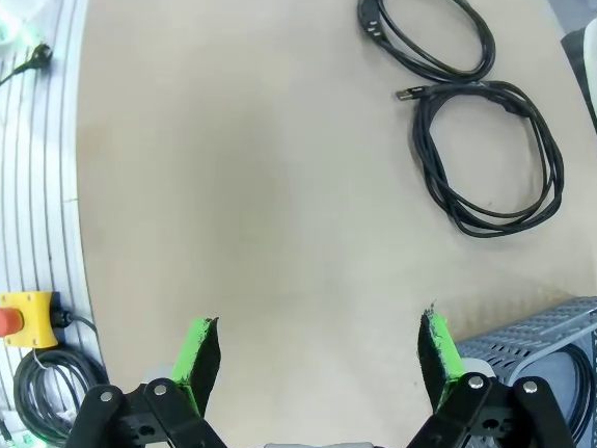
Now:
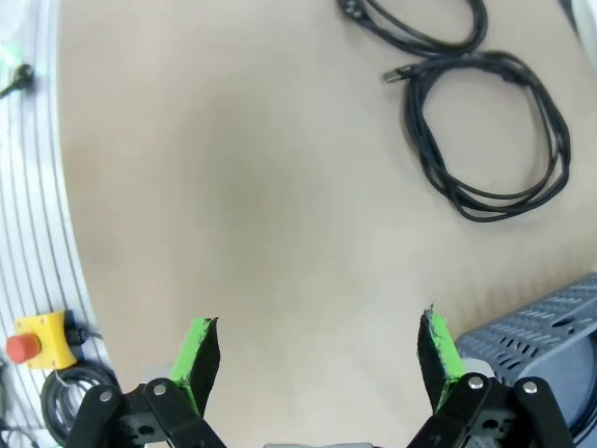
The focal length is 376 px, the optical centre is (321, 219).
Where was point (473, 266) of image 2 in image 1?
[466, 279]
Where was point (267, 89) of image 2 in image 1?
[286, 93]
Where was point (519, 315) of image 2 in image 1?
[508, 329]
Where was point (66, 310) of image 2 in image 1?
[54, 291]
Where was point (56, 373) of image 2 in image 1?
[34, 354]
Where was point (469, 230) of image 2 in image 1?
[466, 245]
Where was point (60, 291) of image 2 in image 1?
[50, 272]
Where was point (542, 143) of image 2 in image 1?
[537, 171]
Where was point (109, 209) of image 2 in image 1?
[119, 188]
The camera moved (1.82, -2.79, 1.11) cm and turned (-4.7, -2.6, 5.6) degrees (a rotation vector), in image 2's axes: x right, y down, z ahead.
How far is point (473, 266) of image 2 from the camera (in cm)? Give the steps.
Same point in image 1: (466, 279)
Lens distortion: too large to triangulate
Estimated depth ≈ 32.1 cm
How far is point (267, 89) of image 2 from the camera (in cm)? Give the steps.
Same point in image 1: (286, 93)
Lens distortion: small
Corrected for the turn = (286, 93) rotated by (4.7, 2.6, -5.6) degrees = (288, 62)
Disparity in y = 62 − 89 = -27 px
Pixels from centre = 62 − 219 = -157 px
Depth = (focal length × move down − pixels from centre × move ahead) ÷ disparity = (376 × (-2.79) − (-157) × 1.11) ÷ (-27) = (-1049.04 − (-174.27)) ÷ (-27) = -874.77 ÷ (-27) = 32.4 cm
